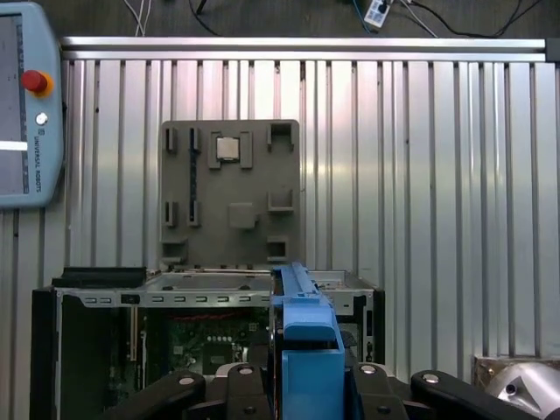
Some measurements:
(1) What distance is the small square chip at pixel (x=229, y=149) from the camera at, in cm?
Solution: 51 cm
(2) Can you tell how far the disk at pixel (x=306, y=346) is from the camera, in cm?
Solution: 12 cm
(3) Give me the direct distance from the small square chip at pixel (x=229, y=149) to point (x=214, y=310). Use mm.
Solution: 236 mm
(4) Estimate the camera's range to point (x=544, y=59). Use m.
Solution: 0.54 m
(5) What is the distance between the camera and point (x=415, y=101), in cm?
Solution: 54 cm
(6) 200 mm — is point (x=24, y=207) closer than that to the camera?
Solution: Nope
